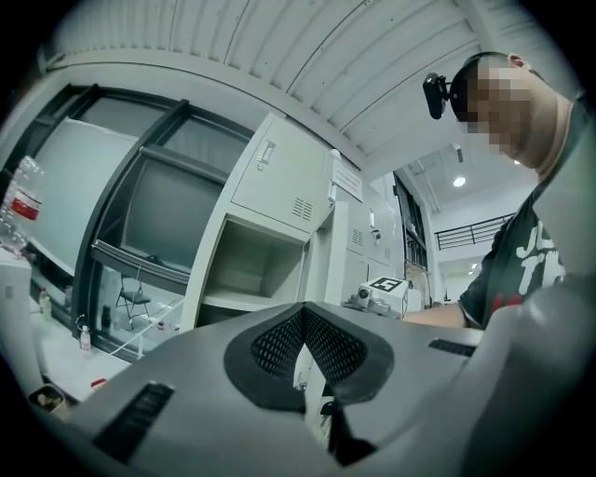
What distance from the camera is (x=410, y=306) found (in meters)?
0.720

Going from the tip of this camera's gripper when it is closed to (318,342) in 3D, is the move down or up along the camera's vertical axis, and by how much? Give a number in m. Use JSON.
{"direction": "down", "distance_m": 0.019}

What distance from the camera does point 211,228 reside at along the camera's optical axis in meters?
0.303

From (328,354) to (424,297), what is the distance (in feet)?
9.075

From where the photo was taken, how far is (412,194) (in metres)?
4.299

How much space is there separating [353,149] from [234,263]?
1.811 metres

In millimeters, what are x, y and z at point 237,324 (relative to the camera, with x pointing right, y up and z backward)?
(-35, -50, -71)

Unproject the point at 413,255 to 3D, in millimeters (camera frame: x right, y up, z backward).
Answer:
(3127, -478, -3178)

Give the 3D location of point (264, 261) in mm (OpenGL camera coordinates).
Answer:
(-195, -132, -777)

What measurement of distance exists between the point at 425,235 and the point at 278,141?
20.394 ft

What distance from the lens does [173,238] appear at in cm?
88.3

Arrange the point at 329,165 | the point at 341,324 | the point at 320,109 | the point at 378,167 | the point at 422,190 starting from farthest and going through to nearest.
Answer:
the point at 422,190
the point at 378,167
the point at 320,109
the point at 329,165
the point at 341,324

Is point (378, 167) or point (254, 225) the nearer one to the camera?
point (254, 225)

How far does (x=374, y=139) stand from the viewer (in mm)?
1386

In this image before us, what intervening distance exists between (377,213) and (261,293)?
0.785 metres

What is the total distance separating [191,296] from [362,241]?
63.8 centimetres

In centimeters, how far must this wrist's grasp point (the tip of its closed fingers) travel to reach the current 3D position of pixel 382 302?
19.0

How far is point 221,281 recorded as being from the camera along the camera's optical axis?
640 mm

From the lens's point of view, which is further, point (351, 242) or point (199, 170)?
point (199, 170)

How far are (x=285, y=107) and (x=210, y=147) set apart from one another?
2.740ft

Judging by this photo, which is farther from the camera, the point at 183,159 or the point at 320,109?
the point at 320,109

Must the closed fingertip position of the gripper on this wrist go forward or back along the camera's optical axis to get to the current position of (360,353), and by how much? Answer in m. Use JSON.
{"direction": "back", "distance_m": 0.057}

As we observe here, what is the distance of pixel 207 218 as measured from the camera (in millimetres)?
1010

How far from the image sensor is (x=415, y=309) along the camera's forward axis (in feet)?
2.569

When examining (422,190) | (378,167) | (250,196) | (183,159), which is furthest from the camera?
(422,190)

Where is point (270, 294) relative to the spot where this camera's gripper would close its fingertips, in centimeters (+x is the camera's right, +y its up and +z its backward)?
(-13.5, -20.4, -49.5)

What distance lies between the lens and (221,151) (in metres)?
1.165
